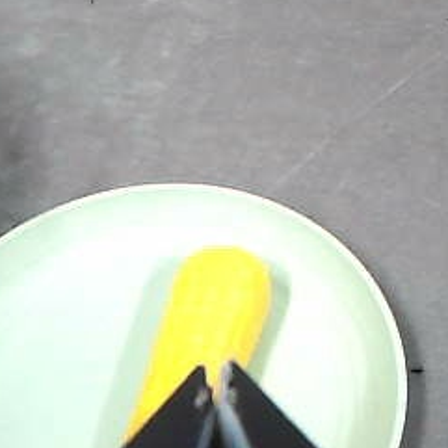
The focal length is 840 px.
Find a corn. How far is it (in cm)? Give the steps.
Position in the image: (212, 320)
Endpoints: (158, 336), (247, 364)
Size in pixels = √((247 − 158)² + (364 − 336)²) = 93 px
Physical size ≈ 3.7 cm
Distance from the camera = focal length × physical size ÷ size in pixels = 840 × 3.7 ÷ 93 = 33.4 cm
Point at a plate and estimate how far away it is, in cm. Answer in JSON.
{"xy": [19, 374], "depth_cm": 35.4}
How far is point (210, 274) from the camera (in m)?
0.336
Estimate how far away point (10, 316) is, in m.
0.371
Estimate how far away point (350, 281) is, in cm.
35.0
